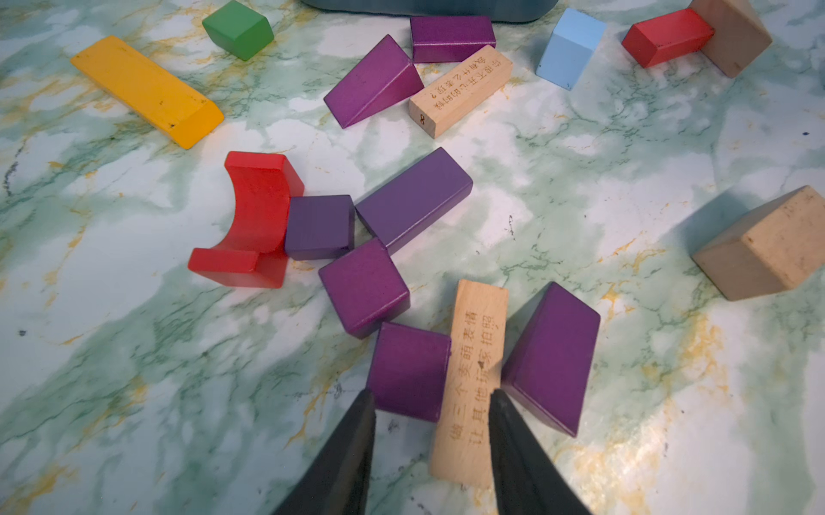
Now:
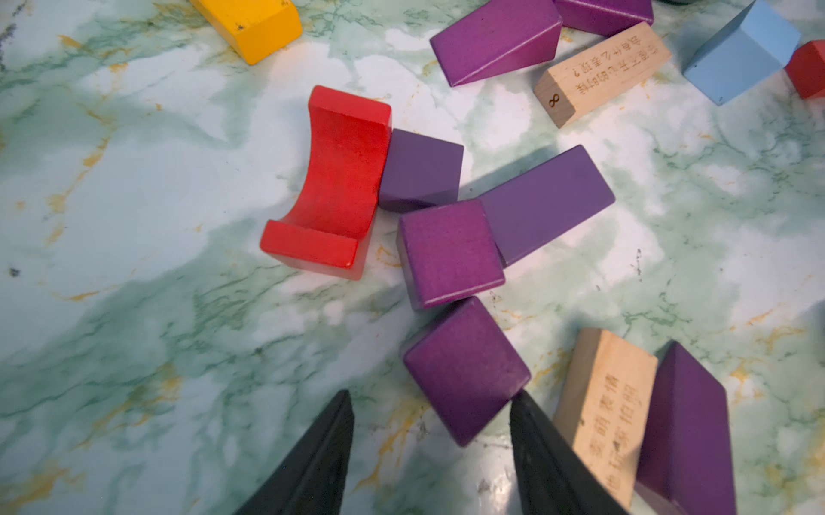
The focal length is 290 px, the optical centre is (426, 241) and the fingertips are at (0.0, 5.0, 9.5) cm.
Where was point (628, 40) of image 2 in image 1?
[475, 61]
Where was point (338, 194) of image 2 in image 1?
[257, 226]
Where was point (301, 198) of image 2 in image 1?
[229, 233]
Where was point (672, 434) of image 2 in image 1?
[529, 344]
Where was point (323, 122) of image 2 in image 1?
[238, 175]
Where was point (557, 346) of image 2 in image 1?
[446, 304]
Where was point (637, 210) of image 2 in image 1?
[506, 186]
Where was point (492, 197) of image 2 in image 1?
[370, 201]
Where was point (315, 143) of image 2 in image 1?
[236, 193]
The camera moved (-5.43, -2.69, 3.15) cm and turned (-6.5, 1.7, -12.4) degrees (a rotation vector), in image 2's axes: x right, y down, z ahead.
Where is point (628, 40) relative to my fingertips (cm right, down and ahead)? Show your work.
Same point in image 1: (475, 61)
Lens distortion: small
With the camera's turn undone = (475, 61) rotated by (6.5, -1.7, 12.4) degrees = (514, 29)
Parallax in x = 514 - 628 = -114 px
Pixels from centre = 514 - 426 = 88 px
Depth = (focal length × move right - pixels from centre × move ahead) / parallax = (290 × (-5.43) - 88 × 3.15) / (-114) = (-1574.7 - 277.2) / (-114) = -1851.9 / (-114) = 16.2 cm
Right of the camera ≈ 11.3 cm
Down from the camera ≈ -10.6 cm
Offset = (right, down, depth) - fingertips = (11.3, -10.6, 16.2) - (0.0, 5.0, 9.5) = (11.3, -15.6, 6.7) cm
Is that point where the fingertips would close? no
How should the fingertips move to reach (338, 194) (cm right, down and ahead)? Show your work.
Same point in image 1: (257, 226)
Lens distortion: small
With the camera's turn undone = (257, 226) rotated by (6.5, -1.7, 12.4) degrees = (253, 154)
Parallax in x = 253 - 338 = -85 px
Pixels from centre = 253 - 426 = -173 px
Depth = (focal length × move right - pixels from centre × move ahead) / parallax = (290 × (-5.43) - (-173) × 3.15) / (-85) = (-1574.7 - (-544.95)) / (-85) = -1029.75 / (-85) = 12.1 cm
Right of the camera ≈ -3.7 cm
Down from the camera ≈ -1.8 cm
Offset = (right, down, depth) - fingertips = (-3.7, -1.8, 12.1) - (0.0, 5.0, 9.5) = (-3.7, -6.8, 2.6) cm
Is that point where the fingertips would close? no
